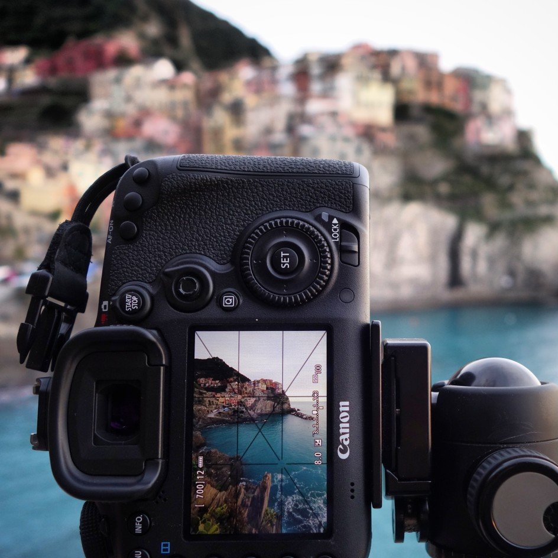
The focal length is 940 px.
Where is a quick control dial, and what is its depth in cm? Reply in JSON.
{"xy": [285, 262], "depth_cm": 31.1}
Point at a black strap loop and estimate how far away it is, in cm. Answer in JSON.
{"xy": [63, 278], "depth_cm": 31.8}
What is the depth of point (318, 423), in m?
0.314
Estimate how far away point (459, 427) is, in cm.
31.2
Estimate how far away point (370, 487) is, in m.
0.313
